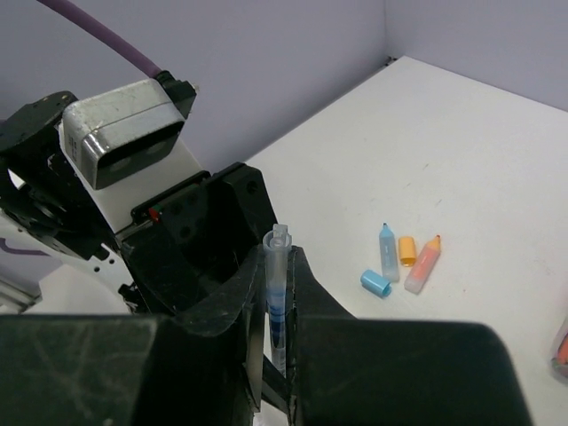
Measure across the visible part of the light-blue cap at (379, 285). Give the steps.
Physical size ≈ 4.8 cm
Endpoints: (362, 274), (390, 293)
Size in the image = √((390 - 362)² + (293 - 274)²) = 34 px
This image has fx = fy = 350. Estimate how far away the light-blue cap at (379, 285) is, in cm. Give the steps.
Depth = focal length × physical size / size in the image = 350 × 4.8 / 34 = 49.4 cm
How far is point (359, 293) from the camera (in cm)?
52.2
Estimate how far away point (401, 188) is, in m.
0.62
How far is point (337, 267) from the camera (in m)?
0.56
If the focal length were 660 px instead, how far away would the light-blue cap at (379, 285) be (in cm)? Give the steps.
Depth = focal length × physical size / size in the image = 660 × 4.8 / 34 = 93.2 cm
